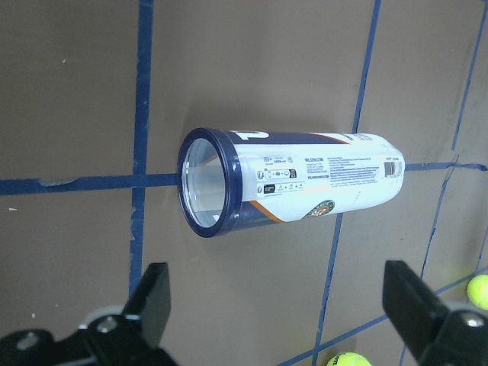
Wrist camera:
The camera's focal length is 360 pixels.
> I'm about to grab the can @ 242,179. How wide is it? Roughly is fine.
0.07 m, roughly.
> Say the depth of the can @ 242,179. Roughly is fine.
0.23 m or so.
